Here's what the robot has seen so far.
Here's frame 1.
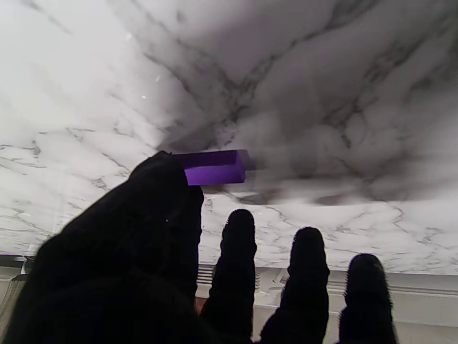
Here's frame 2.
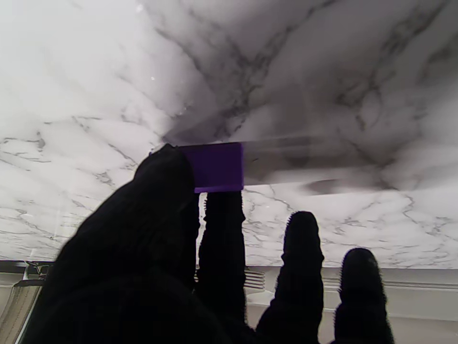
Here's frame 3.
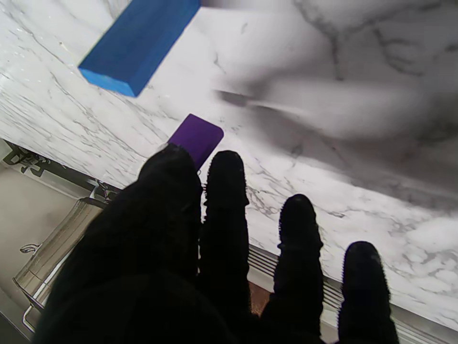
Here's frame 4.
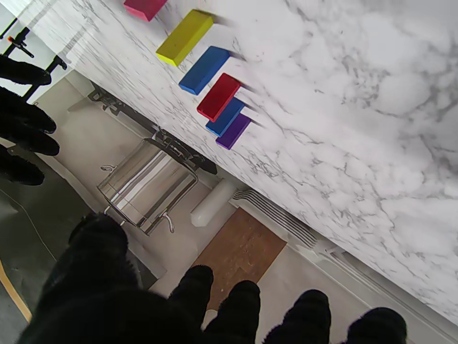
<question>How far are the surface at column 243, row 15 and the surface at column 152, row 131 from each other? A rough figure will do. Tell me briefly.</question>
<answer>Just about 79cm.</answer>
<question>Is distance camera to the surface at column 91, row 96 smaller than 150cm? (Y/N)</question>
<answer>Y</answer>
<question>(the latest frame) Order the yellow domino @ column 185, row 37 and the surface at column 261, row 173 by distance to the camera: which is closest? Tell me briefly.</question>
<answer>Should be the yellow domino @ column 185, row 37.</answer>
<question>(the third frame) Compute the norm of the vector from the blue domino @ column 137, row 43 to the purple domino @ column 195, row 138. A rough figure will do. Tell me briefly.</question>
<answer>It's about 5cm.</answer>
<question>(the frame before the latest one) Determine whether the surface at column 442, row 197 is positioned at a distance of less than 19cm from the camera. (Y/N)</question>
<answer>Y</answer>
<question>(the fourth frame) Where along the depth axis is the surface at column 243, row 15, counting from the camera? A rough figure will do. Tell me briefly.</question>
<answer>It's about 17cm away.</answer>
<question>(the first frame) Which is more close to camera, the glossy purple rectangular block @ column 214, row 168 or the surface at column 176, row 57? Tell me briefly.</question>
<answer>The surface at column 176, row 57 is closer.</answer>
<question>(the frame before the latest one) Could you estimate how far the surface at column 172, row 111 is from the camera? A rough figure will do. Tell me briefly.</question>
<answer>It's about 17cm away.</answer>
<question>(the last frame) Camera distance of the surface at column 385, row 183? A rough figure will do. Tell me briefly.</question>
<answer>I'd say 23cm.</answer>
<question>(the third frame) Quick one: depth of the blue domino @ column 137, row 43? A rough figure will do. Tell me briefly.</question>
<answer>About 8cm.</answer>
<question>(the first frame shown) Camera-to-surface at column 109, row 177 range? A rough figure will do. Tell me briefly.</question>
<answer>About 14cm from the camera.</answer>
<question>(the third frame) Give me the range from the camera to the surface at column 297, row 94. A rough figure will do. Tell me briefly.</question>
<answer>Roughly 11cm from the viewpoint.</answer>
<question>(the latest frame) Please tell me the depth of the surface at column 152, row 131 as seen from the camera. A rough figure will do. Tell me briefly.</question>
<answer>The camera is 91cm from the surface at column 152, row 131.</answer>
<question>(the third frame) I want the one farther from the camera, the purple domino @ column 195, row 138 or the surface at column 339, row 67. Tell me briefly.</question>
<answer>The purple domino @ column 195, row 138 is farther.</answer>
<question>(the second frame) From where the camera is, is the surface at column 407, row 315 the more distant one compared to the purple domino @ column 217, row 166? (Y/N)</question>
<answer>Y</answer>
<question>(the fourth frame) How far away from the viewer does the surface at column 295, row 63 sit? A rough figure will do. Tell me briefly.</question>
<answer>Around 17cm.</answer>
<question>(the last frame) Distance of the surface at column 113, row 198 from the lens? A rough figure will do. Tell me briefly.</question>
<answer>Roughly 81cm from the viewpoint.</answer>
